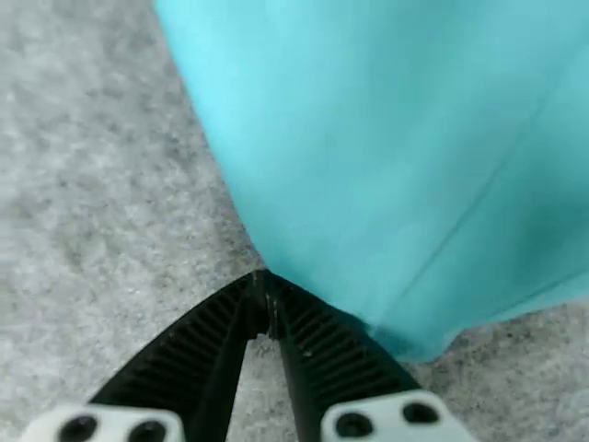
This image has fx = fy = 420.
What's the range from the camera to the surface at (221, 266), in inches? Depth: 5 in.
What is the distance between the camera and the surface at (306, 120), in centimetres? Looks like 12 cm.
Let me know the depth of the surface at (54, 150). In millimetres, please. Looks like 115 mm.
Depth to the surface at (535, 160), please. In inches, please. Roughly 5 in.
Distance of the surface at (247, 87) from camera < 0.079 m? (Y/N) N
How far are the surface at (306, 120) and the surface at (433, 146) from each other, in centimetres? About 4 cm apart.
